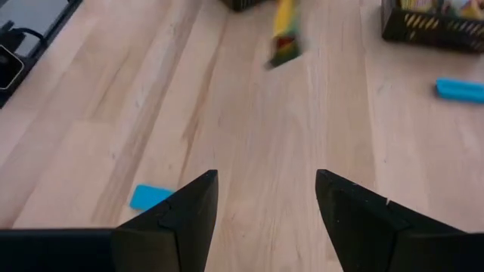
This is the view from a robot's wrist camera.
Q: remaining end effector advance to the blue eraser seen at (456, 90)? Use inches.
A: Roughly 7.2 inches.
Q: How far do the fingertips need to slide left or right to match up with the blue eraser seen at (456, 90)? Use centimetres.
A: Right 22.9 centimetres.
